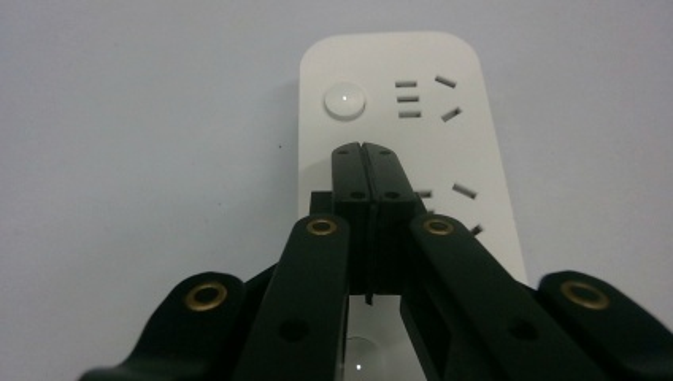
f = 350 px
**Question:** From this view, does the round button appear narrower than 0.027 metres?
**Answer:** yep

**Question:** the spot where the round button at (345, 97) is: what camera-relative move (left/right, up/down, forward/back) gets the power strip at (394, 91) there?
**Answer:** 0.018 metres to the left, 0.003 metres down, 0.002 metres back

